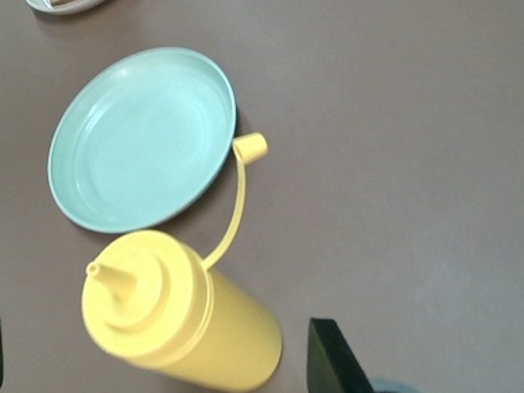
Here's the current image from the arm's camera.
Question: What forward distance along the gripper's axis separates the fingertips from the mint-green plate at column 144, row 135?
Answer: about 0.353 m

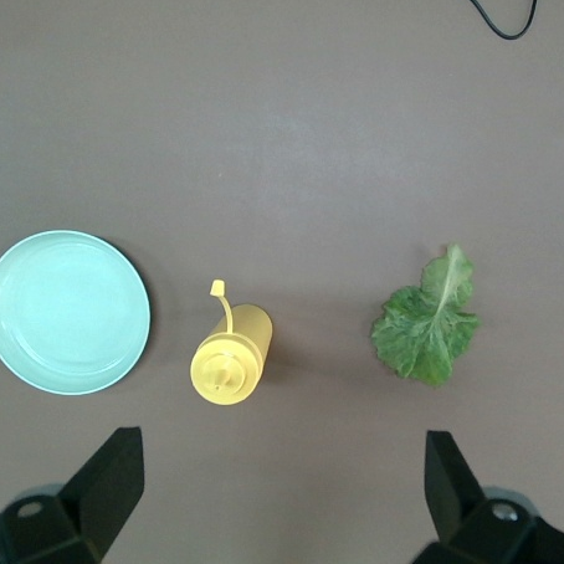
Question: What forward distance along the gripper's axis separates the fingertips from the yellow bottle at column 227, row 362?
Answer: about 0.251 m

